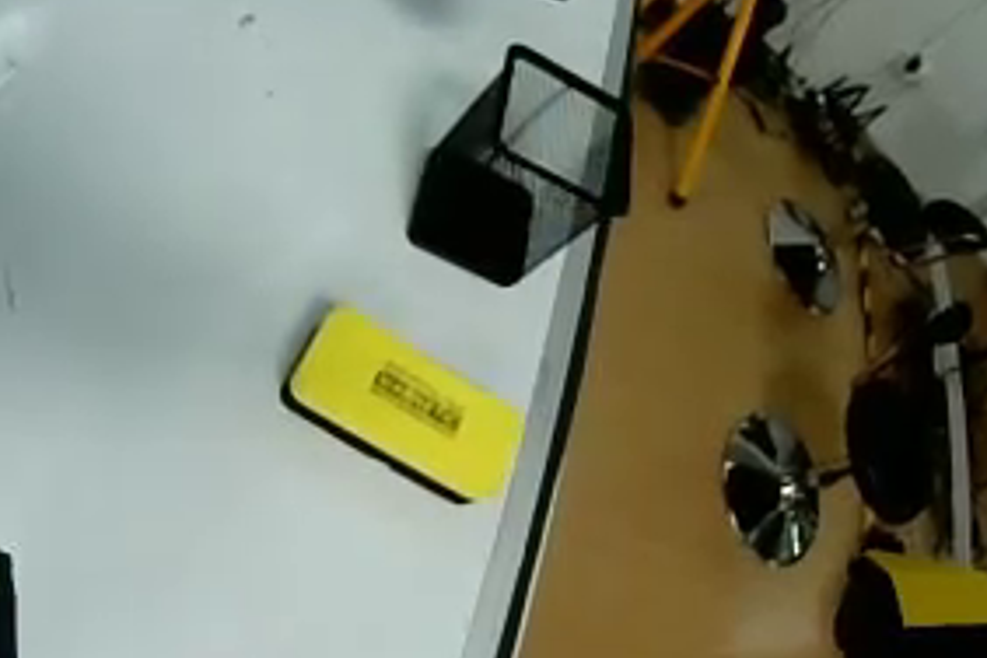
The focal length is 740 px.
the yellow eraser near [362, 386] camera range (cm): 33.1
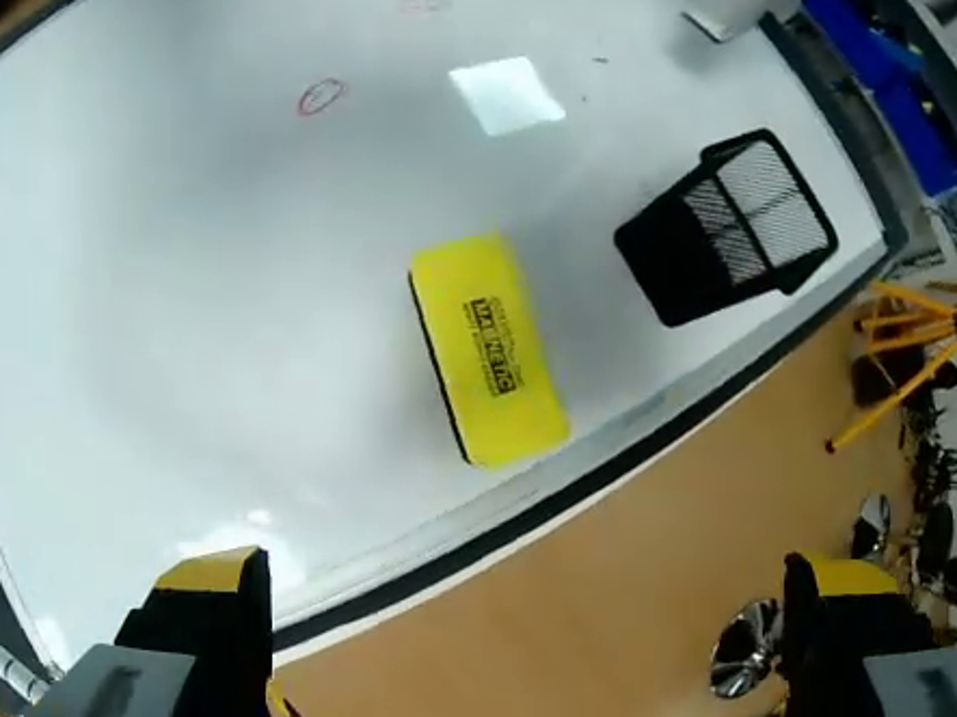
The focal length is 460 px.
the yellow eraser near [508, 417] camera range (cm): 20.7
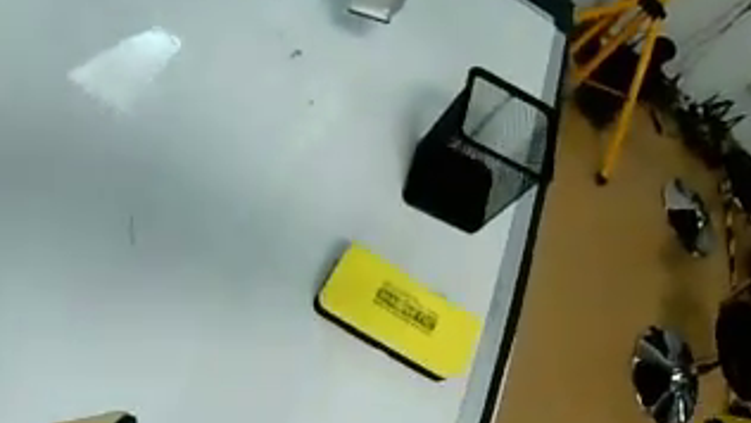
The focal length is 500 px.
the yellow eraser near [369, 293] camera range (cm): 33.2
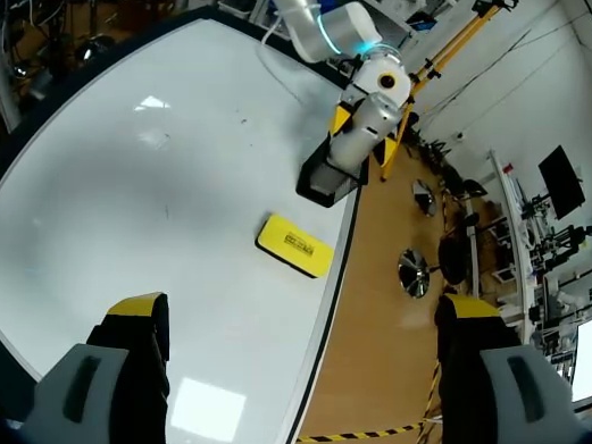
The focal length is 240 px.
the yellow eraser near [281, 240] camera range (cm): 33.2
